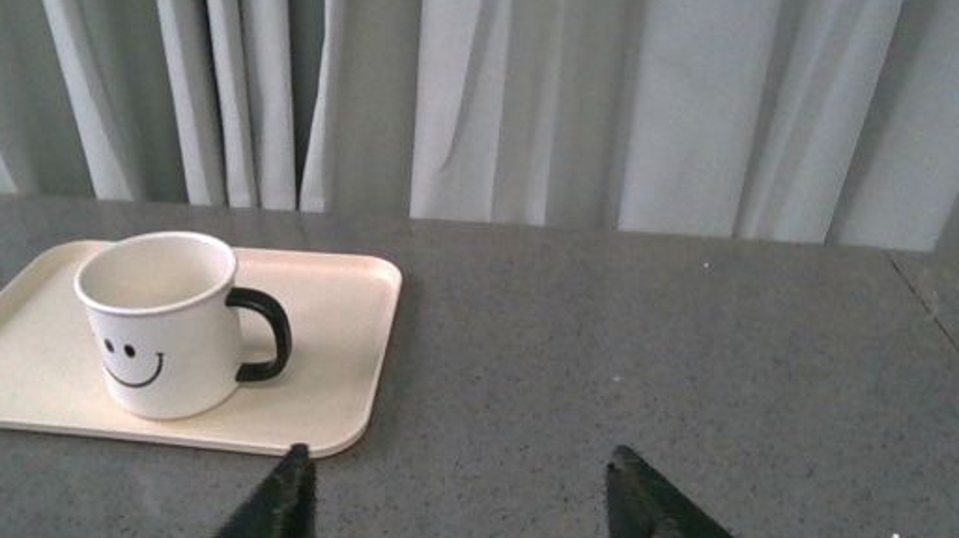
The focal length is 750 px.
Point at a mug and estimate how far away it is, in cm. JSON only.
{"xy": [178, 352], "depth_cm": 43.2}
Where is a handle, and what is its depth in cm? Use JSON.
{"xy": [247, 299], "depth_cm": 44.4}
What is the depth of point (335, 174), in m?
0.704
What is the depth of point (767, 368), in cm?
50.9
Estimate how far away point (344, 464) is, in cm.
43.3
